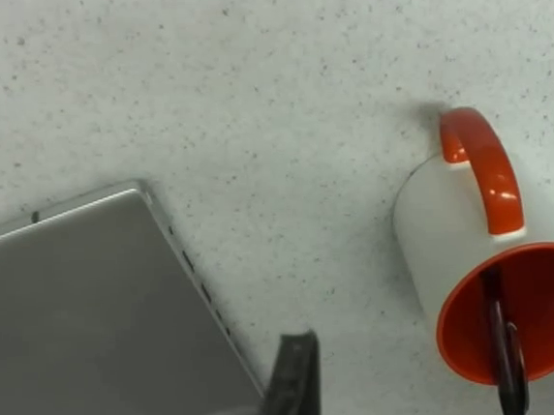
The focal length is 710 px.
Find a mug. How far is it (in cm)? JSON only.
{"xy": [473, 224], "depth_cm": 32.0}
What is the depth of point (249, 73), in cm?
33.8
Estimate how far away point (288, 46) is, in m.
0.333
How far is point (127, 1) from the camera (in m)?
0.309
